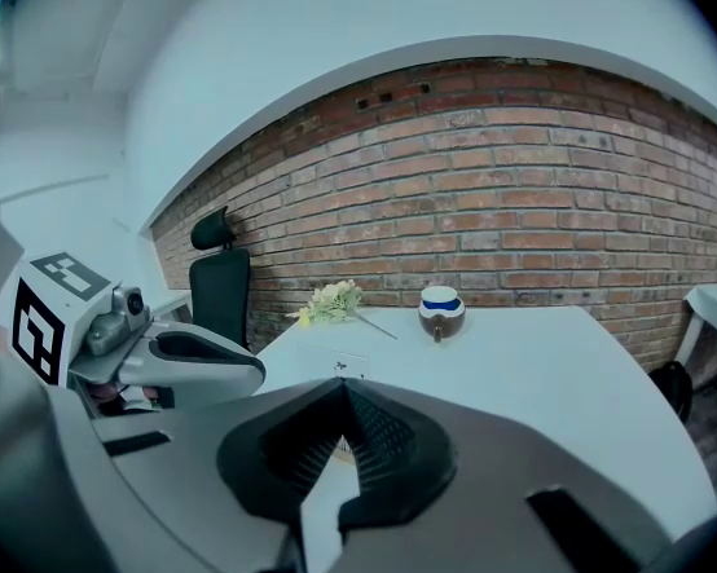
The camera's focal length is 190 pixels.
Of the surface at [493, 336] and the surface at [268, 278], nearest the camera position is the surface at [493, 336].
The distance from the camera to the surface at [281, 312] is 909 millimeters.
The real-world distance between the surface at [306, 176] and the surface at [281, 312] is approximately 620 millimeters.
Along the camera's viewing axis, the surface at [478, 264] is 527 millimeters out.
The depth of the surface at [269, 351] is 434 millimeters.
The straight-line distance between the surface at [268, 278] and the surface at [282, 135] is 614 millimeters.
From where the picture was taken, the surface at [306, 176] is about 624 millimeters away.
